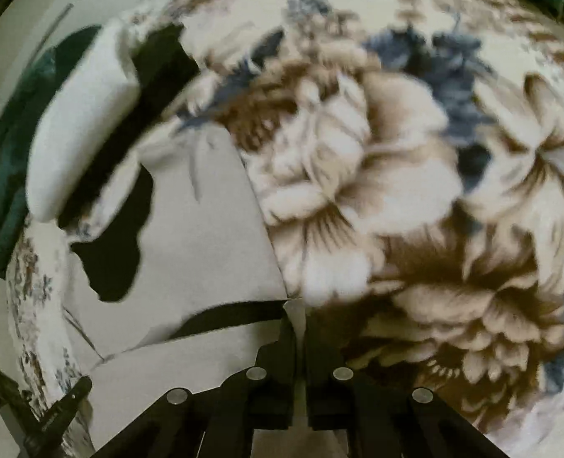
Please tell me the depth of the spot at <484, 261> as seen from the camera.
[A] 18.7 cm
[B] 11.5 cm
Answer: [B] 11.5 cm
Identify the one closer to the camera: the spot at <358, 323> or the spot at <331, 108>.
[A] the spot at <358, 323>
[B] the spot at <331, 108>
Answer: [A] the spot at <358, 323>
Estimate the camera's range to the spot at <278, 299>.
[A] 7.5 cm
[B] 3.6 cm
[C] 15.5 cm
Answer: [C] 15.5 cm
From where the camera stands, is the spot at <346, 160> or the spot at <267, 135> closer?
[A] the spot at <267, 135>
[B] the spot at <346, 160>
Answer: [B] the spot at <346, 160>
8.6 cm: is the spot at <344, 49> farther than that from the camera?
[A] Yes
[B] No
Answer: [A] Yes
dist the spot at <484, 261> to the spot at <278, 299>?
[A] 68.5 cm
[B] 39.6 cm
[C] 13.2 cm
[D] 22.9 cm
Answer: [C] 13.2 cm
